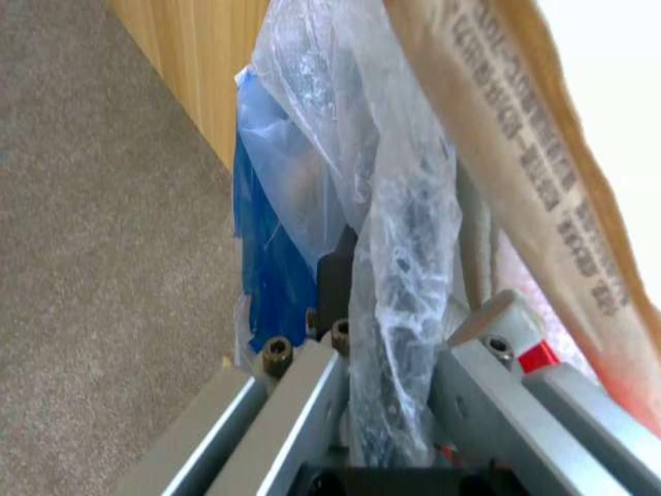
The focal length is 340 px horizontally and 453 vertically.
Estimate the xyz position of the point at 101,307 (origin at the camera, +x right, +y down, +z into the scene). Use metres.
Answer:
(-0.279, 0.053, 0.407)

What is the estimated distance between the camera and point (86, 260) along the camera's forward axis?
0.417 m

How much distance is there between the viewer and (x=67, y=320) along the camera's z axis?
39.4cm

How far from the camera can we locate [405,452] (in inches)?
3.56

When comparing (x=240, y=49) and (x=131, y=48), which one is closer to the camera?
(x=240, y=49)

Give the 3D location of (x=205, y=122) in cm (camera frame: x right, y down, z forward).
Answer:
(-17.7, -13.6, 47.7)

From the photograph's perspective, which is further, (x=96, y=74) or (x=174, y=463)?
(x=96, y=74)

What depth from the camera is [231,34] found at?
1.091ft

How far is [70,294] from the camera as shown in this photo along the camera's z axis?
15.83 inches

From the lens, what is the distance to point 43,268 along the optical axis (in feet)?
1.319

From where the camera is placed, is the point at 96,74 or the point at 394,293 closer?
the point at 394,293

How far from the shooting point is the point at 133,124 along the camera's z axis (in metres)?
0.483

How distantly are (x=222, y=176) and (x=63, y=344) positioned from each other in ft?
0.822

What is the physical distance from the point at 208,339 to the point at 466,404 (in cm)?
40.1

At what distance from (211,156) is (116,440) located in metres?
0.302

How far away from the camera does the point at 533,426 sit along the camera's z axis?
0.071m

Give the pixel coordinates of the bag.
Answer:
(399,227)

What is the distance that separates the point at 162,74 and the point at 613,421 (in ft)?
1.913
